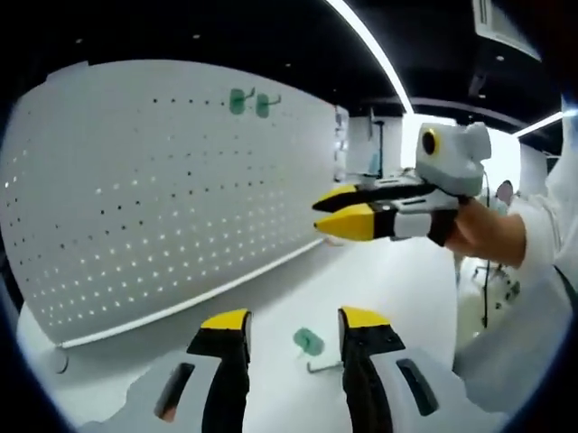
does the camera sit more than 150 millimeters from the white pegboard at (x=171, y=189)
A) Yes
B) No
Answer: A) Yes
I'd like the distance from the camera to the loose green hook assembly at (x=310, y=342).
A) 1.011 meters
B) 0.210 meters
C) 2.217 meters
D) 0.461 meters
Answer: B) 0.210 meters
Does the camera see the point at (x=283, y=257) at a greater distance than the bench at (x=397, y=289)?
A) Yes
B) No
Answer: A) Yes
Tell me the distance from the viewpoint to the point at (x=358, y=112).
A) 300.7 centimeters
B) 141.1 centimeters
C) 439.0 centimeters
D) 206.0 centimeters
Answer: C) 439.0 centimeters
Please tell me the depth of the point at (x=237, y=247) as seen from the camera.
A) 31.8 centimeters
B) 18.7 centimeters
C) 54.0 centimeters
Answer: A) 31.8 centimeters
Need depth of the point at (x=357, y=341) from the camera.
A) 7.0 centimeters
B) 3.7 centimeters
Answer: A) 7.0 centimeters
